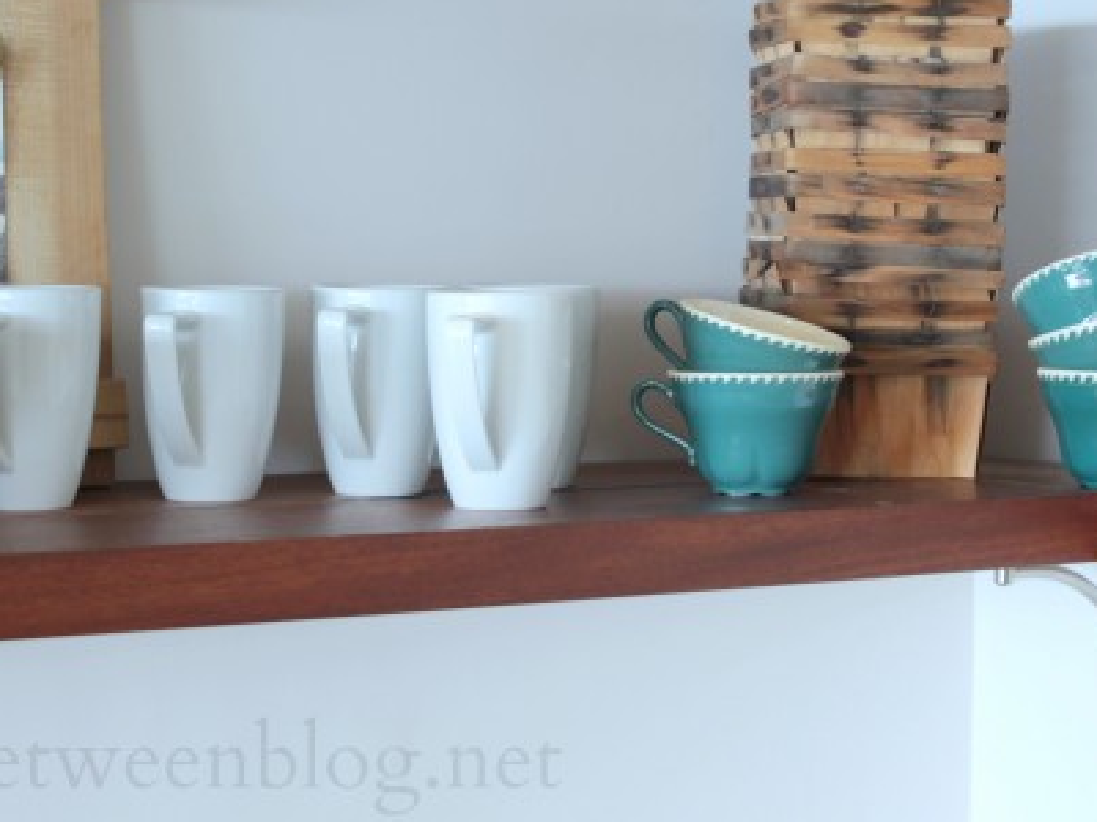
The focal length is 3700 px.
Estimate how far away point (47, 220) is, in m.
1.993
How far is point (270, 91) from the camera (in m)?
2.110
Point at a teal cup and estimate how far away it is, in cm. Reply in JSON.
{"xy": [741, 426], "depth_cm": 202.0}
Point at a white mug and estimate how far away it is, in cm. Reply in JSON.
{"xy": [212, 387], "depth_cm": 193.4}
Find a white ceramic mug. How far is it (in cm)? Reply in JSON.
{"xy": [26, 390], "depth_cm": 187.4}
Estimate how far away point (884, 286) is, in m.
2.137
